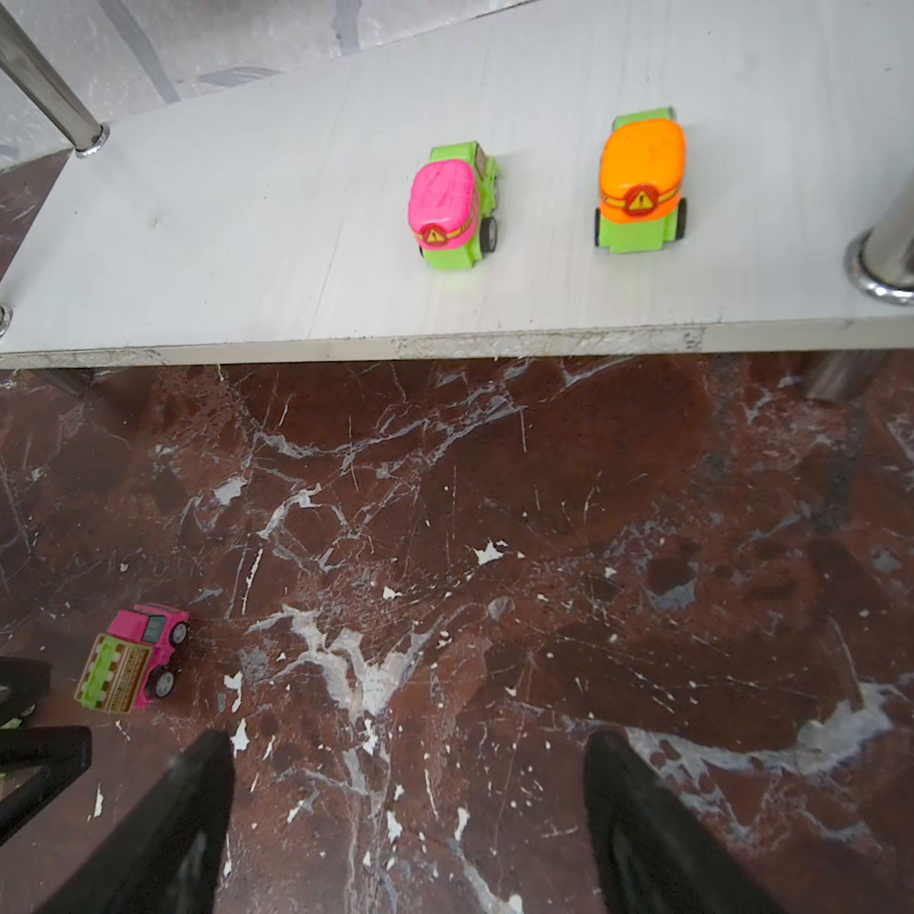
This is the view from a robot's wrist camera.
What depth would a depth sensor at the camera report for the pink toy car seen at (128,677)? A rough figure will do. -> 0.25 metres
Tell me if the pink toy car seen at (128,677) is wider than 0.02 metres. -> yes
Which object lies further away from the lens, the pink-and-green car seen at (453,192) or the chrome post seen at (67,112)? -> the chrome post
